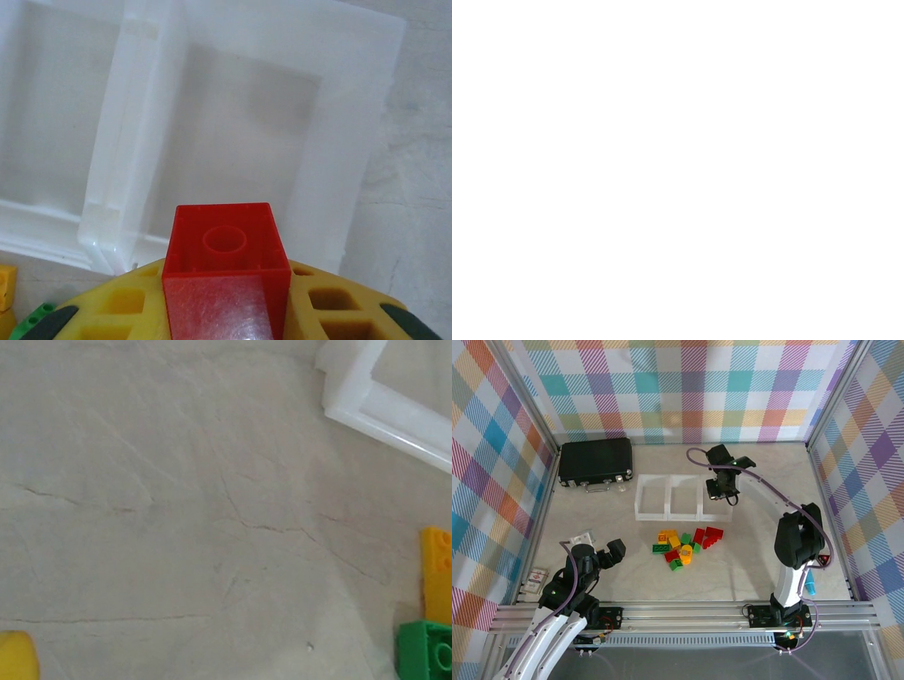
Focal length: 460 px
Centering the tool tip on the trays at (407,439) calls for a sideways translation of 8.6cm right.
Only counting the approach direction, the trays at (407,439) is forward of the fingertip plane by 18.3cm.
